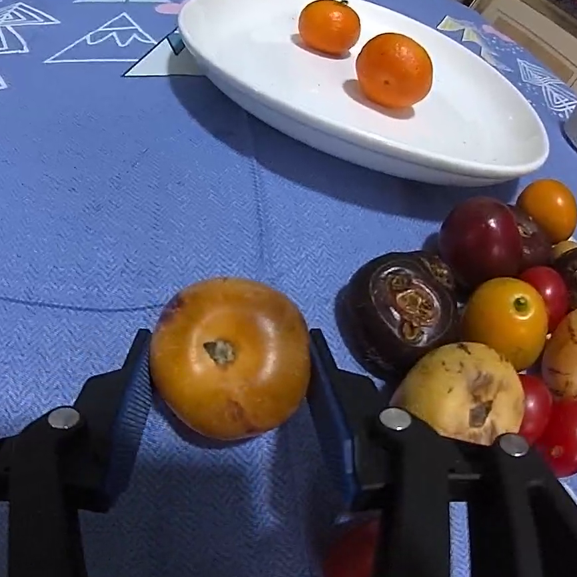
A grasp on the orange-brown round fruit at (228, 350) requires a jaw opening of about 4.1 centimeters.
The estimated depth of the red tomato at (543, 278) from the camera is 13.6 centimeters.
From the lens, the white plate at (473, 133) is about 23.7 centimeters away.
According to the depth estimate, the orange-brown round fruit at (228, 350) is 9.7 centimeters from the camera.
